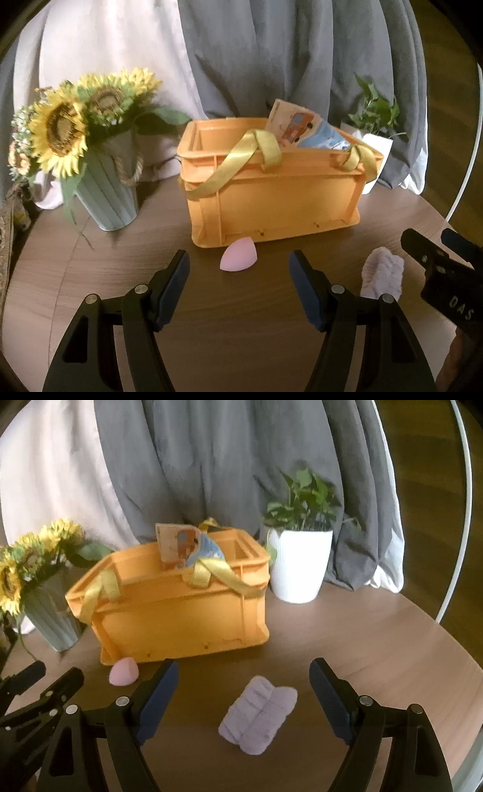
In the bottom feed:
Query: Along the viewing direction, how far away is the table at pixel [385, 641]? Measure in millimeters.
Result: 276 millimetres
Query: the depth at the potted plant at pixel [300, 561]? Measure in millimeters.
Result: 339 millimetres
Query: How far away from the viewer does the printed card at pixel [173, 544] sit? Measure in millimeters.
Result: 308 millimetres
